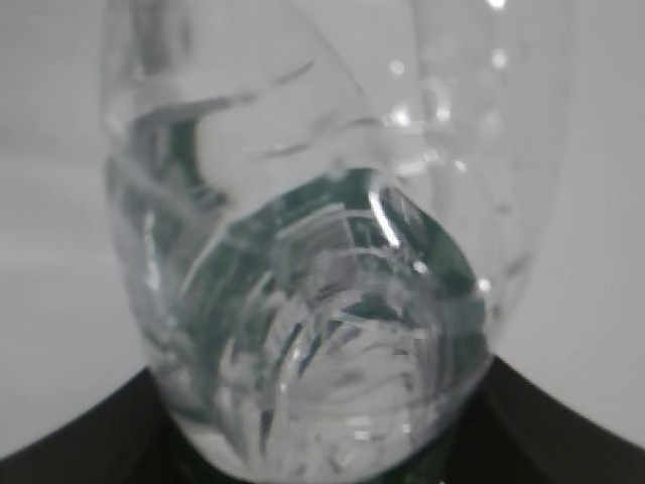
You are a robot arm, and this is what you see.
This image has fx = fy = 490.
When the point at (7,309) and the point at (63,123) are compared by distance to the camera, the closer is the point at (7,309).
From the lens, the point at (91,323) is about 10 in away.
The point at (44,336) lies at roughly 9 in from the camera.
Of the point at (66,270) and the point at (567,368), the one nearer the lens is the point at (66,270).
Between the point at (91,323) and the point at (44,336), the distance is 1 in.
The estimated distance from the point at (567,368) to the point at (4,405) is 14 in.
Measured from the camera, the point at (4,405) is 8 in away.
